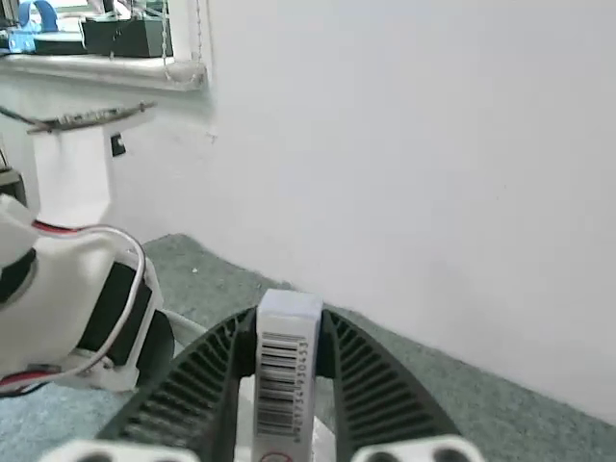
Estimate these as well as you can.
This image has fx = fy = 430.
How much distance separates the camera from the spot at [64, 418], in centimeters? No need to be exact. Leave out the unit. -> 40
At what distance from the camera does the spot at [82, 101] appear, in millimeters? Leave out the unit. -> 758
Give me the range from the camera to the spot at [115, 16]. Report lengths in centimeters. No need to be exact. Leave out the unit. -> 65
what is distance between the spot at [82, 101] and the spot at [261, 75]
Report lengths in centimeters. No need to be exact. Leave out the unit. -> 43
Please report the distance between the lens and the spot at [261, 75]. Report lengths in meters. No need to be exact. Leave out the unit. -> 0.50
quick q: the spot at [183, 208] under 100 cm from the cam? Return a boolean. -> True
